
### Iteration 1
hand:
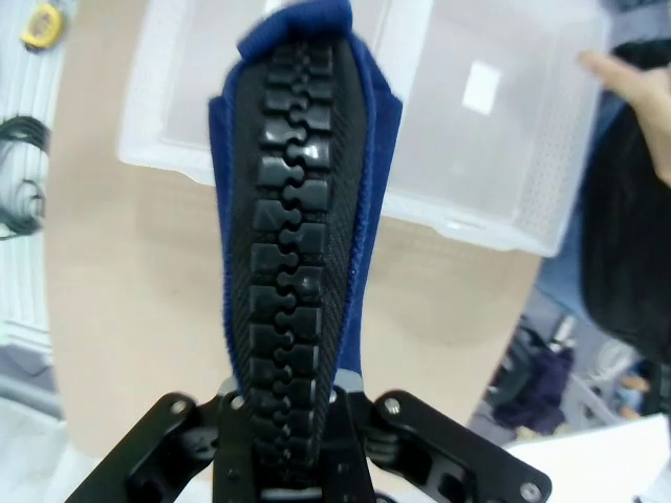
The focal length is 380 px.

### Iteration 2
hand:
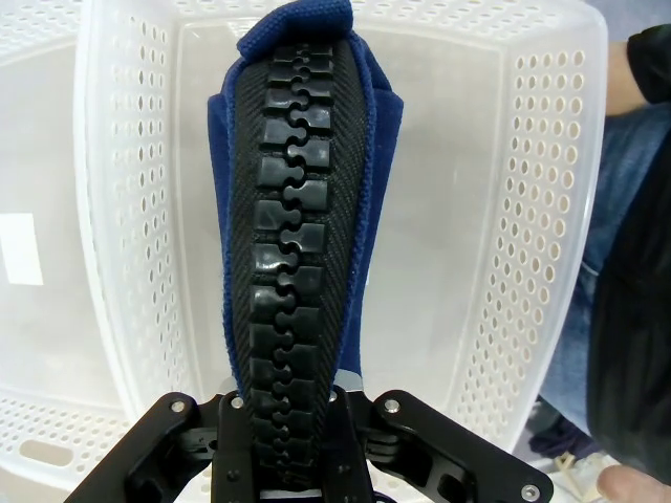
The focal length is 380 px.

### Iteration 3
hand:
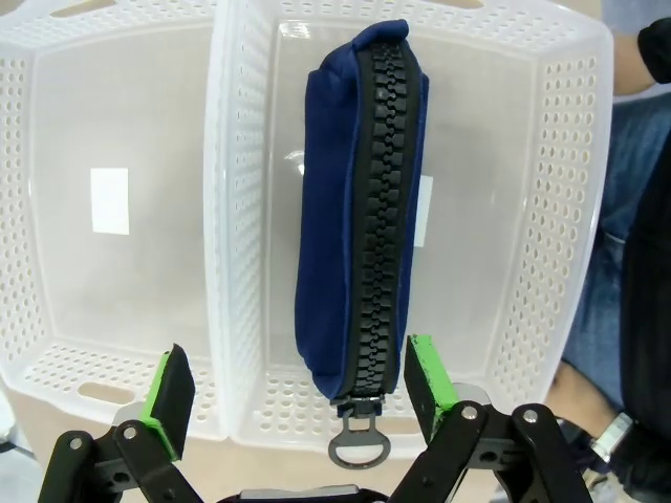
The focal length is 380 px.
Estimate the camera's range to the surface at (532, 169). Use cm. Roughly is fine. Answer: 24
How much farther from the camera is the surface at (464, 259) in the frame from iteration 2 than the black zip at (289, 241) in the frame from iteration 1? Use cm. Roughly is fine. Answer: 17
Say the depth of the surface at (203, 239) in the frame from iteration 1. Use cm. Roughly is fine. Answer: 37
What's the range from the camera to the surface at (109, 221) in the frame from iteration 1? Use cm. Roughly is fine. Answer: 35
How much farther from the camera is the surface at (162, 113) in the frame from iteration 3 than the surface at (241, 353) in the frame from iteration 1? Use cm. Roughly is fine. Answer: 18
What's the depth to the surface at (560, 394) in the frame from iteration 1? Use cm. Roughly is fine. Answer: 128
